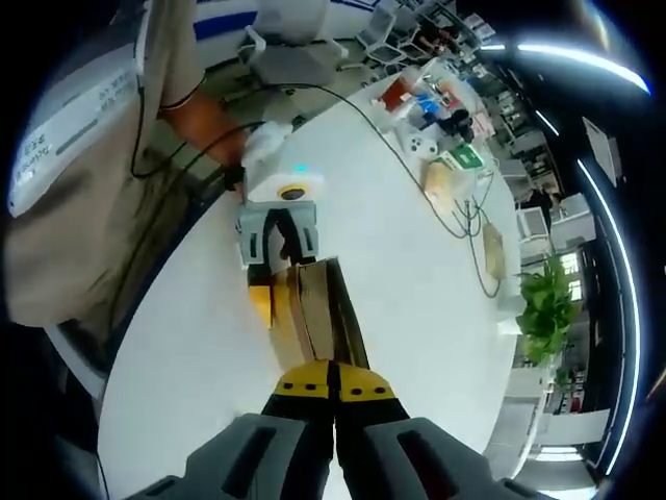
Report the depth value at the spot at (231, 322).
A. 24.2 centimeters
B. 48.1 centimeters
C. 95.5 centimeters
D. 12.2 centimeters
A

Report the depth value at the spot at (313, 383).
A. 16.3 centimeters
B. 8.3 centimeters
B

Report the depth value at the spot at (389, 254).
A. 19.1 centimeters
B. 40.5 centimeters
B

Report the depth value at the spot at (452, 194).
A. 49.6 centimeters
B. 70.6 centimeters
A

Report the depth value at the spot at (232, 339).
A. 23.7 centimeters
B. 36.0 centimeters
A

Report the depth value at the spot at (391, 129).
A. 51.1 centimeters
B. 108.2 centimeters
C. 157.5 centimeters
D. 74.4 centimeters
A

